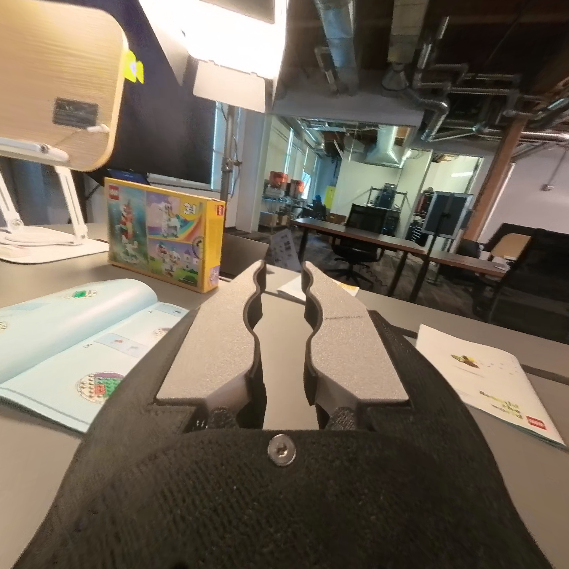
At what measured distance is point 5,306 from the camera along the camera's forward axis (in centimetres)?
25.7

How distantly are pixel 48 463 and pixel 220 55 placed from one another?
0.74m

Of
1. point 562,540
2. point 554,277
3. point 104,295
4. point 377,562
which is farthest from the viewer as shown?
point 554,277

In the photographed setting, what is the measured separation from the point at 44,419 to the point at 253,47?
0.67 metres

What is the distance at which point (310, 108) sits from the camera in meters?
4.50

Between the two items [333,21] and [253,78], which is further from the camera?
[333,21]

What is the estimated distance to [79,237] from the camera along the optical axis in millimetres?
460

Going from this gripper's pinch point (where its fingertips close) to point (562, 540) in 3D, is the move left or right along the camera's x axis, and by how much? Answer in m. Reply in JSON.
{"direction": "right", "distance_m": 0.170}

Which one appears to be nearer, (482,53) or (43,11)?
(43,11)

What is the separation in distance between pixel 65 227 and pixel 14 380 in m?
0.57

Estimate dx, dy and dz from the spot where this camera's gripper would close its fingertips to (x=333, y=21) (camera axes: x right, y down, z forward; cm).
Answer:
(52.6, -279.1, 239.0)

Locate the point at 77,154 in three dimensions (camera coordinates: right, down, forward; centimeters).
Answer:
(-32.2, -20.3, 37.2)

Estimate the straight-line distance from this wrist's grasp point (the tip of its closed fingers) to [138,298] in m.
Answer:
0.23

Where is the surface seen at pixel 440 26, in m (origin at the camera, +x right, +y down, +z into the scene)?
(1.766, -2.911, 2.696)

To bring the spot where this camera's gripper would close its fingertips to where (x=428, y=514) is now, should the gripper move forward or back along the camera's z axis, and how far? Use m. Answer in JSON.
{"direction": "back", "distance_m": 0.112}

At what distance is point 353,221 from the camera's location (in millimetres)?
3077

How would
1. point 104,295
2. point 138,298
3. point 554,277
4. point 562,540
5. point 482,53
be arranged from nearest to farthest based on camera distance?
point 562,540 < point 104,295 < point 138,298 < point 554,277 < point 482,53

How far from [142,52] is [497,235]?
2.80 meters

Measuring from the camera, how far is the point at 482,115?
3862 millimetres

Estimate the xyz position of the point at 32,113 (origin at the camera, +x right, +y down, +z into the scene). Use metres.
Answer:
(-0.392, -0.266, 0.372)

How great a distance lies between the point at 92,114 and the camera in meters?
0.37

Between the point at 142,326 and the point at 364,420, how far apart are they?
27.0 cm

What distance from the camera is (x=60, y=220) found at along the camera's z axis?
6.959ft

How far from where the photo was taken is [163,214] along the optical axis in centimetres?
35.5

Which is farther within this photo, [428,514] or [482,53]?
[482,53]

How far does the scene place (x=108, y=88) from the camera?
14.36 inches

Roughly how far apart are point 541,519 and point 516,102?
5440 mm
